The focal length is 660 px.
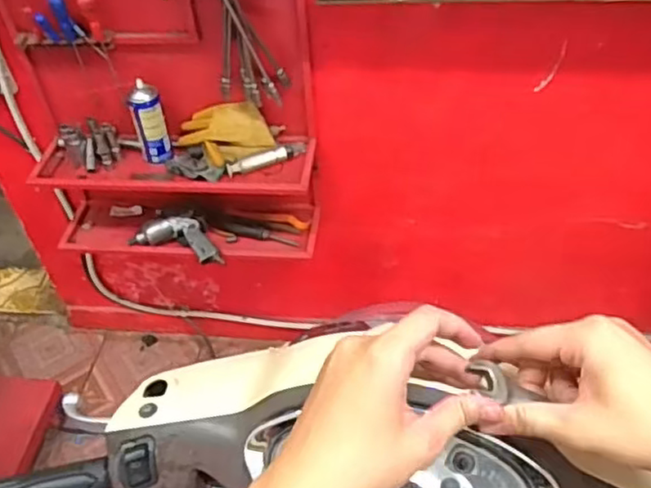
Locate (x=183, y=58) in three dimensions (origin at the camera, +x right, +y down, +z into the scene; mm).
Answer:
(-281, -364, 1284)

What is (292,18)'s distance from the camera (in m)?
1.195

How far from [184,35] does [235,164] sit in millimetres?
262

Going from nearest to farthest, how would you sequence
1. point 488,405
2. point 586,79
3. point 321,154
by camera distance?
point 488,405
point 586,79
point 321,154

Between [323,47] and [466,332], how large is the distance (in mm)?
941

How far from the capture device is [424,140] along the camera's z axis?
1410 millimetres

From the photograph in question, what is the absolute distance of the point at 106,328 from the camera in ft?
6.216

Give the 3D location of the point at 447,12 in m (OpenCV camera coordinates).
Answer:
(0.217, -0.415, 1.192)

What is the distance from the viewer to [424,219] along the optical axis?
1533mm

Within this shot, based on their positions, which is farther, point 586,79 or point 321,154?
point 321,154

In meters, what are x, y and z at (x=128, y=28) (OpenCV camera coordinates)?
(-0.370, -0.404, 1.223)

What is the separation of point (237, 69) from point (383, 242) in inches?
22.37

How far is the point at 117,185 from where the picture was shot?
1351mm

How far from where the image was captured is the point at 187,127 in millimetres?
1359

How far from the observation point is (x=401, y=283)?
5.338 feet

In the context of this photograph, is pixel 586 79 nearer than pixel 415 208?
Yes

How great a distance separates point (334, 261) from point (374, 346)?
1269mm

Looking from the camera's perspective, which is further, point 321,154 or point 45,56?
point 321,154

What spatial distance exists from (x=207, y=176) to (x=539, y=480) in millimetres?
1017

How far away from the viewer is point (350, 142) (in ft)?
4.630

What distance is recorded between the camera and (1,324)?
1.952 metres

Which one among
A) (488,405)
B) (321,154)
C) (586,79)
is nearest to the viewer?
(488,405)

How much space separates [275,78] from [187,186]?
0.283 m
